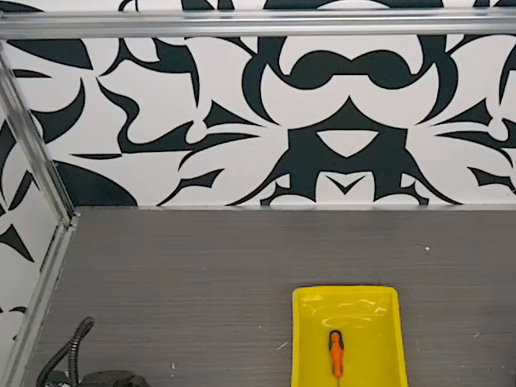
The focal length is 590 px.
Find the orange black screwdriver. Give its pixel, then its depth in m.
(336, 340), 1.001 m
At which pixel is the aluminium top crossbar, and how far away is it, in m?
(281, 23), 0.969 m
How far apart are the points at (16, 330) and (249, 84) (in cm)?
63.0
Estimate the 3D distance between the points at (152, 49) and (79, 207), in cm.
43.7
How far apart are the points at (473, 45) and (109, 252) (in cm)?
80.4
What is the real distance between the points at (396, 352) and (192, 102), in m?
0.585
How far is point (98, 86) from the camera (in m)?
1.060
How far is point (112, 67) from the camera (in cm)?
103.3
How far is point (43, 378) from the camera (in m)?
0.704
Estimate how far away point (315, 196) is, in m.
1.270
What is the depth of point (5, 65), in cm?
101.2
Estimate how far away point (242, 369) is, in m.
0.997
